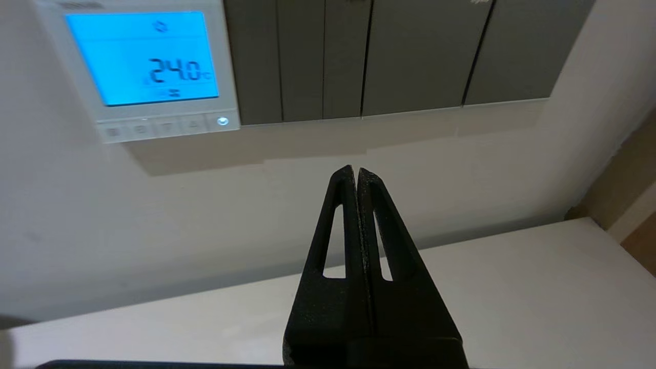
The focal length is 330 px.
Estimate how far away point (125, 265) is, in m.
0.312
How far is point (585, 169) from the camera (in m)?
0.392
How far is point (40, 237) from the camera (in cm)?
26.6
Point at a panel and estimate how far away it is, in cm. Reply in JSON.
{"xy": [230, 67], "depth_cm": 19.9}
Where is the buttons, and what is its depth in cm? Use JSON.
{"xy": [166, 126], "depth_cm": 21.2}
